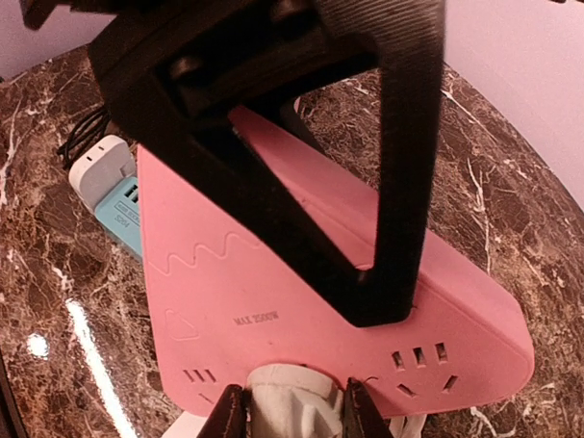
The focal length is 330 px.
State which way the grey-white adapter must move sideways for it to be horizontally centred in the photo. right
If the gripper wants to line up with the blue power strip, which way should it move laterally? left
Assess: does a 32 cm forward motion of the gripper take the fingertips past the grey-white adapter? yes
